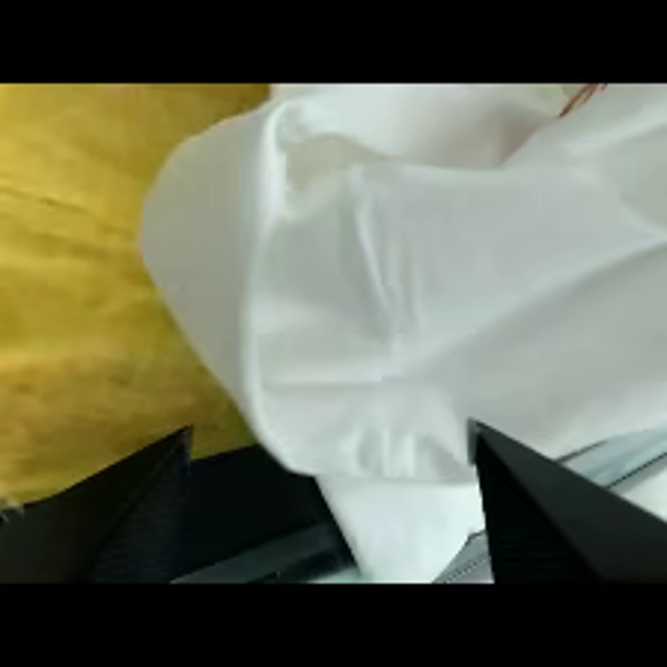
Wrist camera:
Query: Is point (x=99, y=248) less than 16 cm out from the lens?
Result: No.
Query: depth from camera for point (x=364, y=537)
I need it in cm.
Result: Around 29.7 cm.
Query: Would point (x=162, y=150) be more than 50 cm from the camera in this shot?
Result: No.
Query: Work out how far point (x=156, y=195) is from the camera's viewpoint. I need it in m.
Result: Around 0.218 m.
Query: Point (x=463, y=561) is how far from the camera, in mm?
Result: Around 371 mm.
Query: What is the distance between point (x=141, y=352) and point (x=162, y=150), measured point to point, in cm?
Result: Around 6.1 cm.
